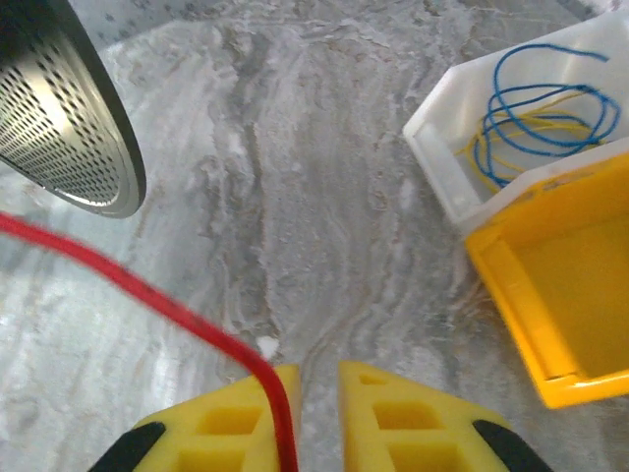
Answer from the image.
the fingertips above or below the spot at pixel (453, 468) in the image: Above
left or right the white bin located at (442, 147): Right
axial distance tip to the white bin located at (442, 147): 9.5 inches
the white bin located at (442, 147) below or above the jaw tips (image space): Above
